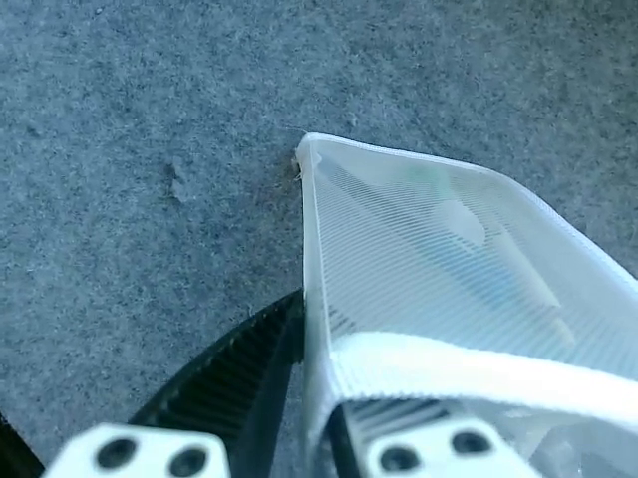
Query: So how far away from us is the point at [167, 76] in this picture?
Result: 28.5 centimetres
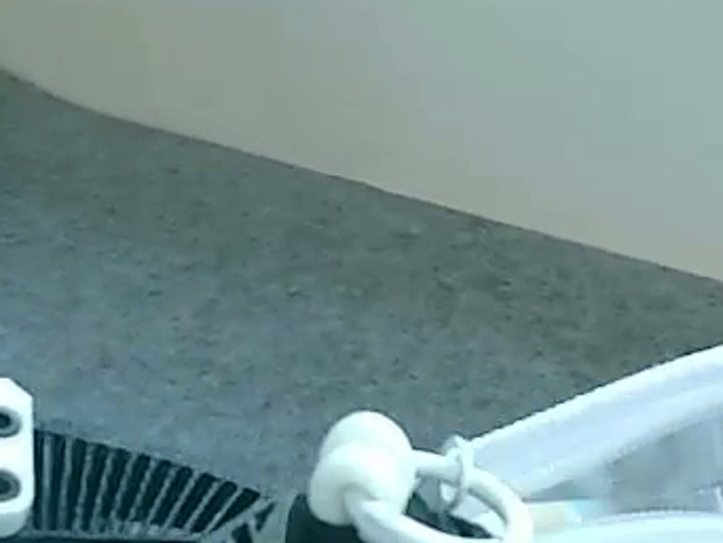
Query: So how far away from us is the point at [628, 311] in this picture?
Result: 47.6 centimetres
